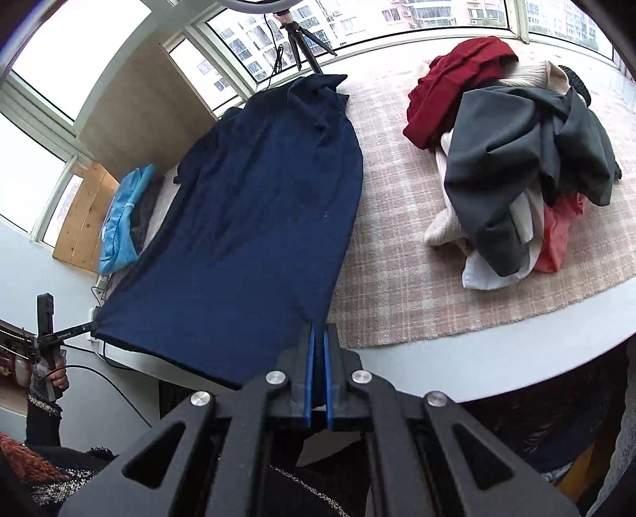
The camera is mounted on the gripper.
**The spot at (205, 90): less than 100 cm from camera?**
Yes.

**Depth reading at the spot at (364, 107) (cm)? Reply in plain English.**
About 38.9 cm from the camera.

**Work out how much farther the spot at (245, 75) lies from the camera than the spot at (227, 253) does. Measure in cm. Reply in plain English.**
Roughly 18.9 cm farther from the camera.

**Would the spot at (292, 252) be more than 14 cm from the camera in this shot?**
Yes.

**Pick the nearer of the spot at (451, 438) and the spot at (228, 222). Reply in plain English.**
The nearer one is the spot at (451, 438).

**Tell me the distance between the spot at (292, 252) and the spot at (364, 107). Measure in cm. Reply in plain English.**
Estimated: 31.9 cm.

